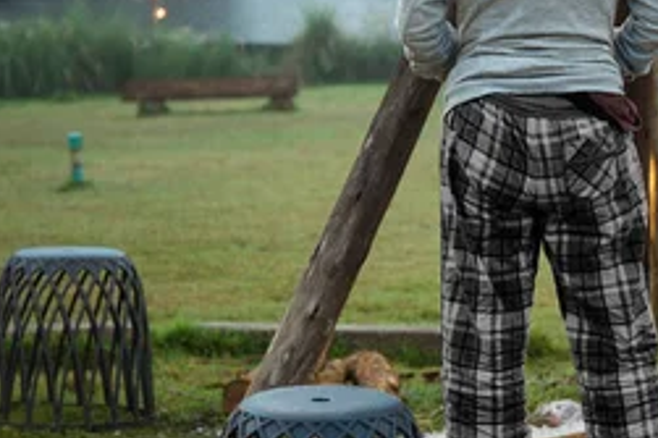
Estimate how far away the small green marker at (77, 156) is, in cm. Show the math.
Edge pixels: (76, 131), (75, 188)
Physical size parallel to the image plane ≈ 34.4 cm
Size in pixels = √((76 - 75)² + (188 - 131)²) = 57 px
Focal length ≈ 2080 px
Depth = focal length × physical size / size in pixels = 2080 × 34.4 / 57 = 1255.3 cm
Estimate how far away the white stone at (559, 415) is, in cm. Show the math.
Edge pixels: (528, 418), (582, 410)
Physical size parallel to the image plane ≈ 15.7 cm
Size in pixels = √((582 - 528)² + (418 - 410)²) = 55 px
Depth = focal length × physical size / size in pixels = 2080 × 15.7 / 55 = 593.7 cm
